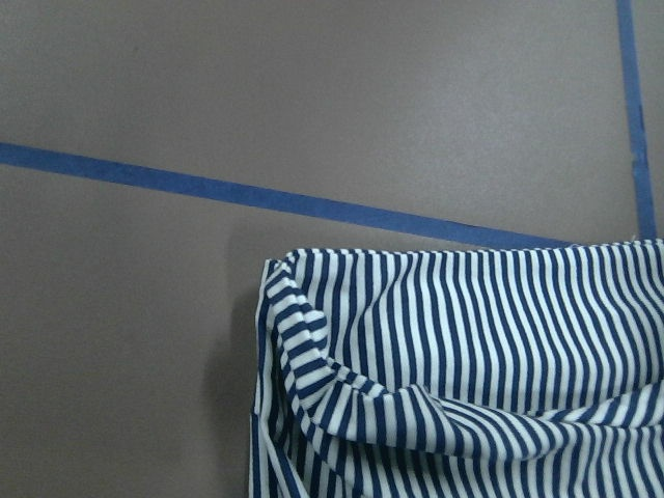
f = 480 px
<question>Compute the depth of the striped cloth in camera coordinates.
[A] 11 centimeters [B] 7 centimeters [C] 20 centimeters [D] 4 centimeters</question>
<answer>[C]</answer>
